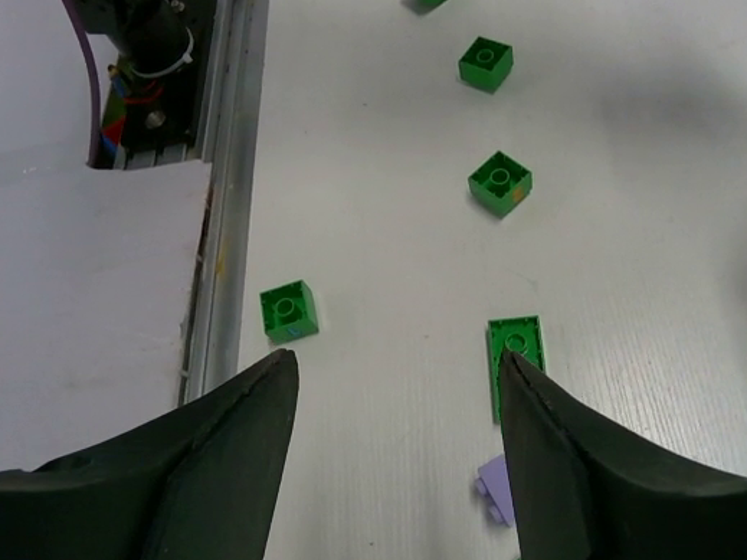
Placing a thin print of this photo face down on a lightbox and looking down through the paper, which side would the lavender brick located at (495, 490) appear on: left or right?
A) left B) right
A) left
Would the lavender brick located at (495, 490) get closer to the centre if the camera's view shifted right?
A) yes B) no
A) yes
If paint floods the photo upward from the bottom, does the lavender brick located at (495, 490) stay clear of it longer than the long green brick located at (513, 333)?
A) yes B) no
B) no
